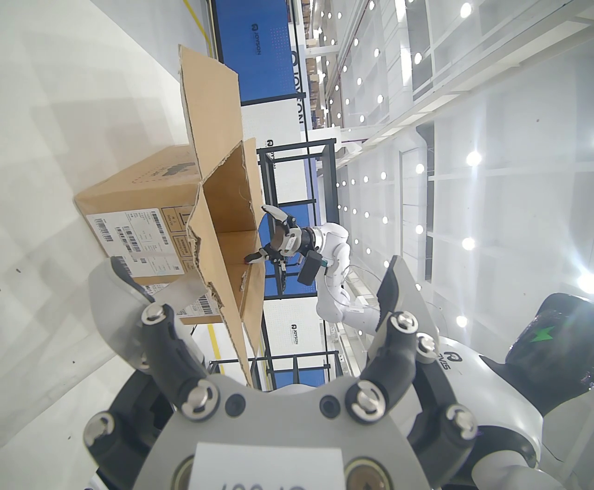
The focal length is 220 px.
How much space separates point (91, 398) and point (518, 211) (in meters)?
5.058

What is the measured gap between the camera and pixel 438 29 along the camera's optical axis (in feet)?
11.587

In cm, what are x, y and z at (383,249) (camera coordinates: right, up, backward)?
(278.5, -1.0, -616.5)

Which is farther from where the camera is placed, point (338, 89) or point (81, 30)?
point (338, 89)

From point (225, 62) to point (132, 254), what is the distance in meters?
3.646

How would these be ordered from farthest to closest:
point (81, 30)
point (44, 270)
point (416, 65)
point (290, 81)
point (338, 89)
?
1. point (338, 89)
2. point (416, 65)
3. point (290, 81)
4. point (81, 30)
5. point (44, 270)

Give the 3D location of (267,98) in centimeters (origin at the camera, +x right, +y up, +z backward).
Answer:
(-22.0, 204.2, -294.5)

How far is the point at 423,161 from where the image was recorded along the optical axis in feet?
15.505

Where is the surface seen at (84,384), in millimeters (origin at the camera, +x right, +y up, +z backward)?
(-230, -157, -237)

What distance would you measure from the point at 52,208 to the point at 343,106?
7.758 meters

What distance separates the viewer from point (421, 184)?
486.1 cm

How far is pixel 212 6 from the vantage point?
8.835 feet

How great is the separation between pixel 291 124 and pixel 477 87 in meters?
3.602

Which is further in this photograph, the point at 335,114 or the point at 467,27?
the point at 335,114

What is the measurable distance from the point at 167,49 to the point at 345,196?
6.423 meters

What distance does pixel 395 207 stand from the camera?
18.264 feet

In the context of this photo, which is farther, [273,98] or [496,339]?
[496,339]

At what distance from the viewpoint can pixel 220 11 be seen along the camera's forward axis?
2.713m

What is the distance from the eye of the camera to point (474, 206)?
3928 millimetres

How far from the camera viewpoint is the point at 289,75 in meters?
2.863

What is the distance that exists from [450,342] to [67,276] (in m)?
0.733

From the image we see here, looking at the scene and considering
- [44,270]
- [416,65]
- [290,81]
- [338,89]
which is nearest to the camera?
[44,270]

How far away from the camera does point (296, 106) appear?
9.712 feet
